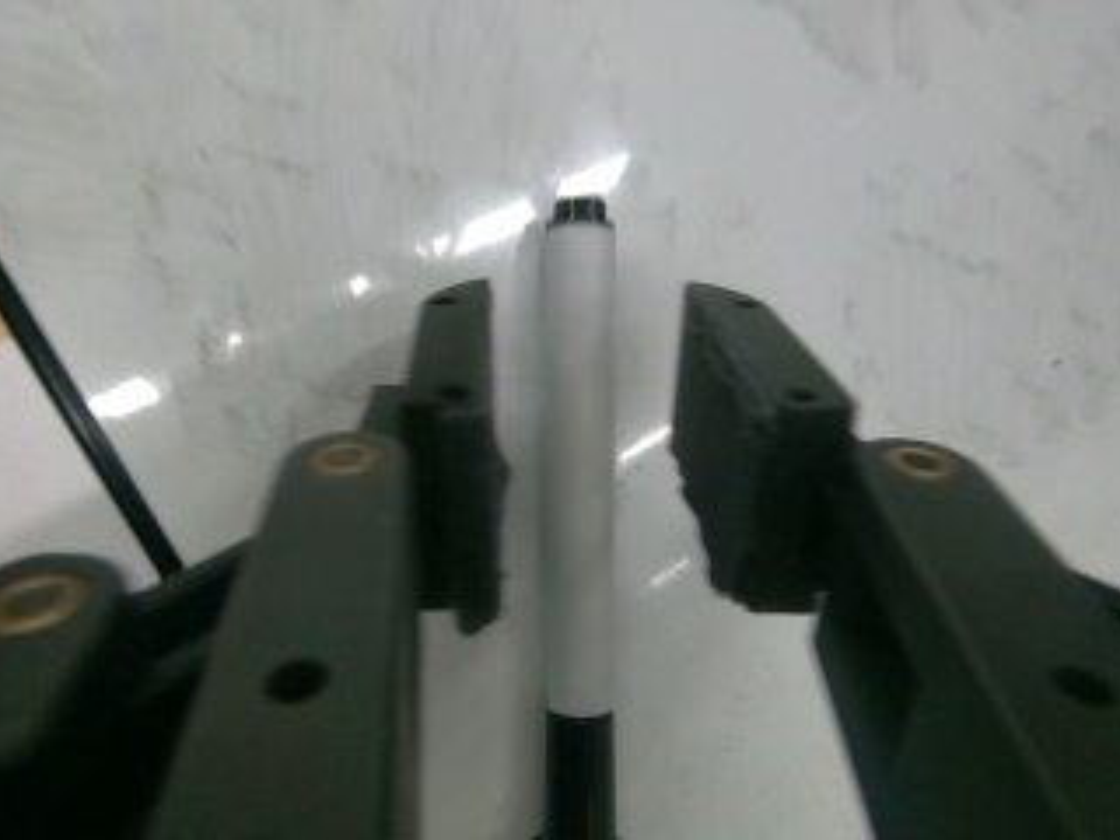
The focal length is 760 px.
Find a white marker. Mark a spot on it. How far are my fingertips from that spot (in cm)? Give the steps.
Where the fingertips would meet: at (572, 387), depth ≈ 10.8 cm
White marker: at (579, 456), depth ≈ 11.2 cm
Ahead = object depth - fingertip depth = 11.2 - 10.8 = 0.4 cm
Right of the fingertips ≈ 0.1 cm
Down from the fingertips ≈ 1.0 cm
Straight-line distance = √(ahead² + right² + down²) = √(0.4² + 0.1² + 1.0²) = 1.1 cm
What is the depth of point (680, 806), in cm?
12.5
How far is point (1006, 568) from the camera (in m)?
0.064
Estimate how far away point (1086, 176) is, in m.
0.171
